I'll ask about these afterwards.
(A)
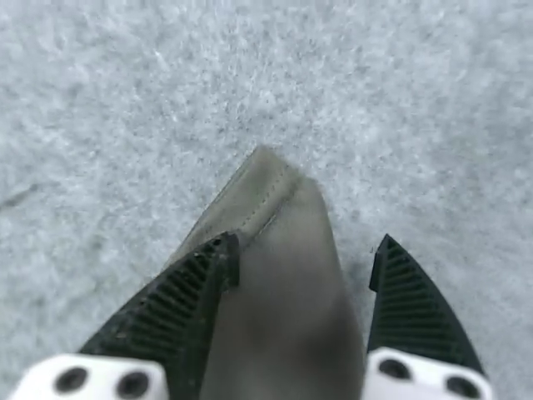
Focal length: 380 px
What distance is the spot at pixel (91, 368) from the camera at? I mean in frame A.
Approx. 7.4 cm
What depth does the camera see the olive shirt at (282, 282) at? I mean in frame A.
Approx. 13.0 cm
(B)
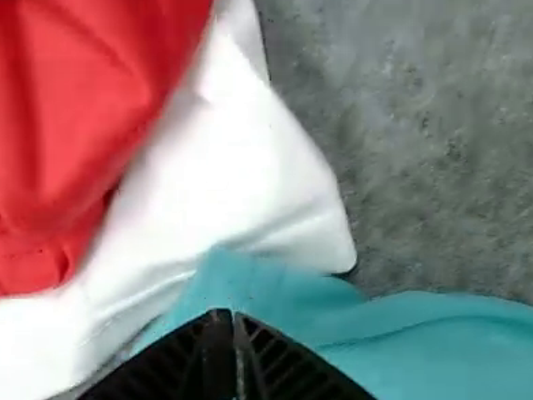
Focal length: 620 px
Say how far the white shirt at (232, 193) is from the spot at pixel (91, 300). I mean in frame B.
Approx. 4.5 cm
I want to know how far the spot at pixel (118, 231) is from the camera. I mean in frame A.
Approx. 12.7 cm
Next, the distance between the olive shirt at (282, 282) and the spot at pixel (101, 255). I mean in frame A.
Approx. 6.2 cm
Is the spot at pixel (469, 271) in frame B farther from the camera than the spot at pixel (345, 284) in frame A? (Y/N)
Y
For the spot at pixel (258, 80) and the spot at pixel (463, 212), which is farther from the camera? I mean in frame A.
The spot at pixel (463, 212)
